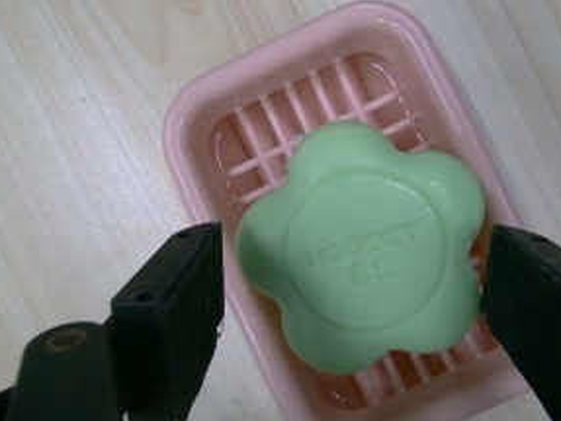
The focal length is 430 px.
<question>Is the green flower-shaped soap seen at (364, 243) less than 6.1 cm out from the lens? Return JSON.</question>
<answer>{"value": false}</answer>
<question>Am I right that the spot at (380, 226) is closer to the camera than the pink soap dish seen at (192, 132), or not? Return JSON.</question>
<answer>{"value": true}</answer>
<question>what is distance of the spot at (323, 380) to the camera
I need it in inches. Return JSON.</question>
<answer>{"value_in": 5.1}</answer>
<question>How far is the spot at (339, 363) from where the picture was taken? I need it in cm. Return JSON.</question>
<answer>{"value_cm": 10.3}</answer>
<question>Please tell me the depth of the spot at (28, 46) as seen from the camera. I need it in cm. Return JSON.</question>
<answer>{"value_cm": 16.8}</answer>
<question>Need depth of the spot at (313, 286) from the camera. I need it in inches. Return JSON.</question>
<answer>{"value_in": 4.0}</answer>
